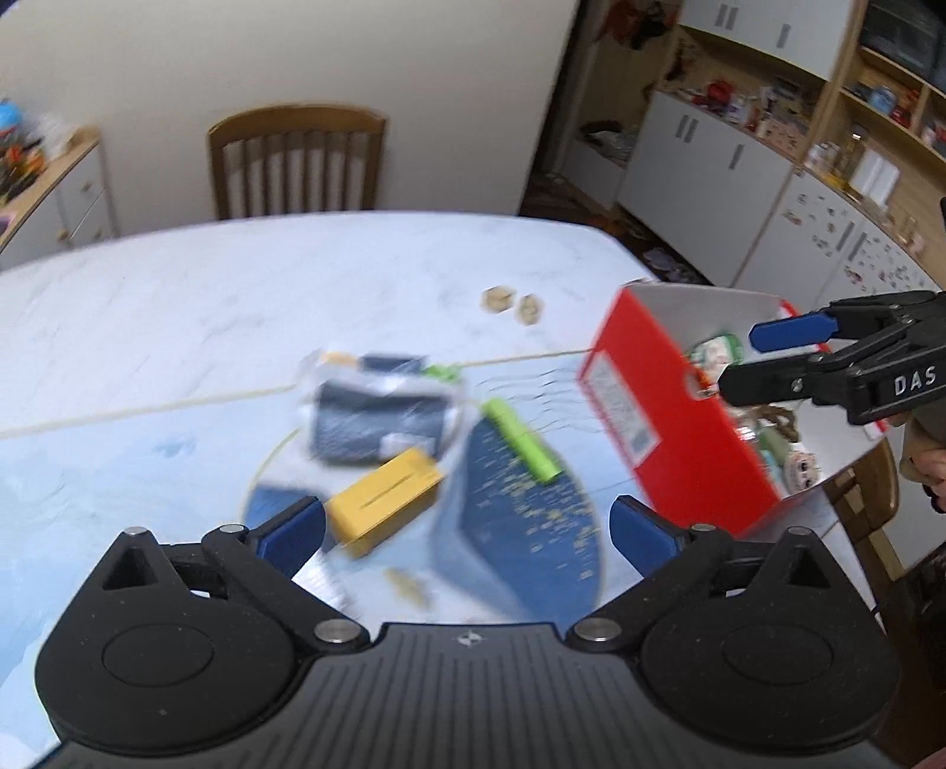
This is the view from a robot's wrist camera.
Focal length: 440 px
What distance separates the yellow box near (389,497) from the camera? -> around 25.7 centimetres
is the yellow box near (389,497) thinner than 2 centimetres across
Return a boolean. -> false
